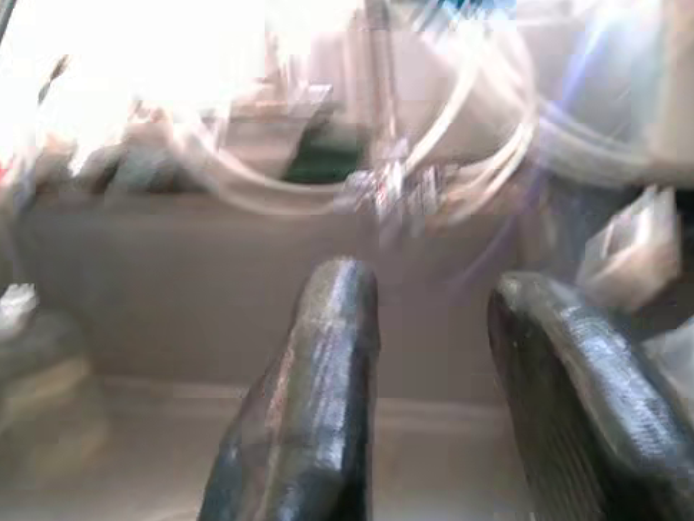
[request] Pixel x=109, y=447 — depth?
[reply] Around 21.8 in
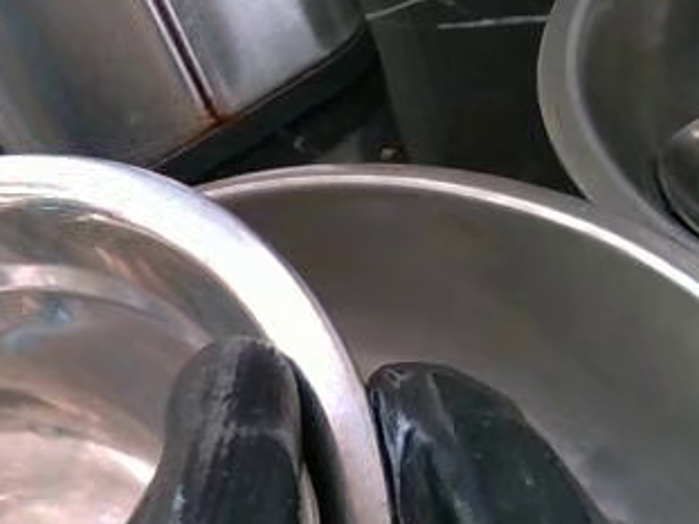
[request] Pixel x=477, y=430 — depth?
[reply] Around 3.0 in
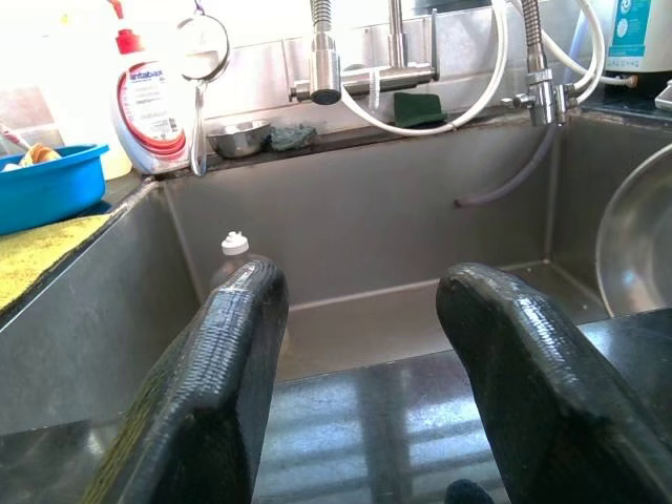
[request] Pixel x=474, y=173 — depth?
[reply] Around 21.8 in
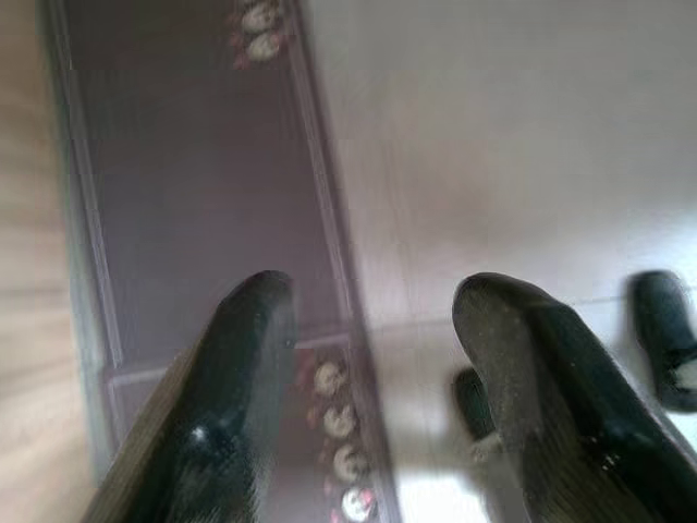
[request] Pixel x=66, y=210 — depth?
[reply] Around 30.9 in
